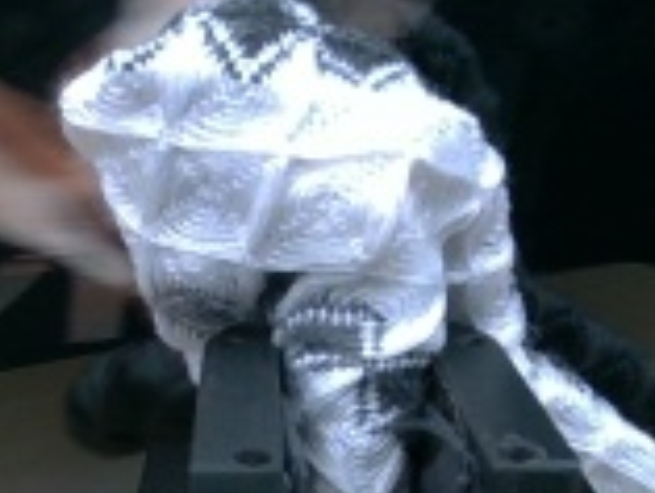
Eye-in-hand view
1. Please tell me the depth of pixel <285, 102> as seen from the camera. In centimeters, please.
About 7.9cm
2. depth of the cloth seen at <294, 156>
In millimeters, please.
About 79mm
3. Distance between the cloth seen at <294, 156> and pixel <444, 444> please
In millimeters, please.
About 28mm
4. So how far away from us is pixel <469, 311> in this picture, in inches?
About 3.7in
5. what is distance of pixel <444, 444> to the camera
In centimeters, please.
About 7.9cm
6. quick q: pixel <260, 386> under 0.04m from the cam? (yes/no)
No
